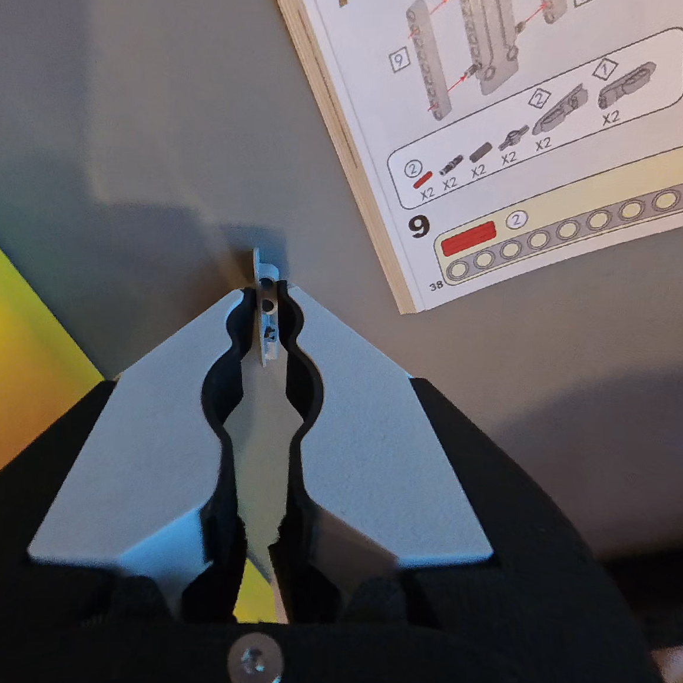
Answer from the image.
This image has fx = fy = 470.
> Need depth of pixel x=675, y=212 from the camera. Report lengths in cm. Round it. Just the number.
15
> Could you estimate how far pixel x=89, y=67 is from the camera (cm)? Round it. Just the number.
11
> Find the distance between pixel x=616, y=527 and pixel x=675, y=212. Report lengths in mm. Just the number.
186
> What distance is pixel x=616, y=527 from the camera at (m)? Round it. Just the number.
0.27
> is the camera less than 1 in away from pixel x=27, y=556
nope
